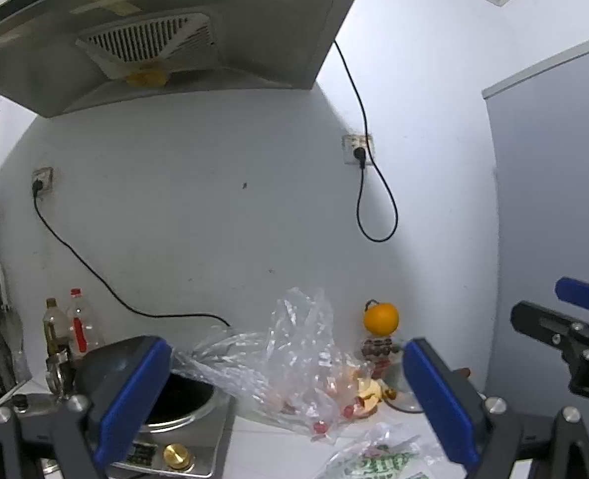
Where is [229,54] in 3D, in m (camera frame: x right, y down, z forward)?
(-0.166, -0.490, 0.684)

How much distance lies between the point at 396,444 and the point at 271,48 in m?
0.871

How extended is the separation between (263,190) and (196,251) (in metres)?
0.249

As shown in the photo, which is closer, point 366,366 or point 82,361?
point 82,361

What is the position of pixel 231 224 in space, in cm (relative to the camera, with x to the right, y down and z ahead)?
(-17.2, -4.1, 81.8)

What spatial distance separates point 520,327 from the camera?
13.3 centimetres

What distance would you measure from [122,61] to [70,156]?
1.236 ft

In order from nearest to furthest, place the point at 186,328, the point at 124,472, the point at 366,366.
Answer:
the point at 124,472, the point at 366,366, the point at 186,328

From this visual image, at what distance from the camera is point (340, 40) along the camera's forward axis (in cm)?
85.5

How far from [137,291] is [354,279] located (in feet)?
2.070

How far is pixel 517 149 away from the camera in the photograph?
0.616 m

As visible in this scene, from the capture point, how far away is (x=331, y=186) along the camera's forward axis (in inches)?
33.64

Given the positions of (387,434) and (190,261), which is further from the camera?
(190,261)

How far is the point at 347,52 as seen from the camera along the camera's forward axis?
2.816ft

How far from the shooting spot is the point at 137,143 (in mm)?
776

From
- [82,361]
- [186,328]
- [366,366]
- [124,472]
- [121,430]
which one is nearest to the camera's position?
[121,430]

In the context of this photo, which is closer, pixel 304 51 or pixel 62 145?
pixel 304 51

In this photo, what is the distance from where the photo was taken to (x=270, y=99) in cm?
82.8

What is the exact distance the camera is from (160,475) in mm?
377

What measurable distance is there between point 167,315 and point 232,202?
360 mm

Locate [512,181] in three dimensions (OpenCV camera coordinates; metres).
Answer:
(0.585, -0.163, 0.653)

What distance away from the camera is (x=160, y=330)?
785 mm

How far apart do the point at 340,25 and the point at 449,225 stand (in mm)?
698
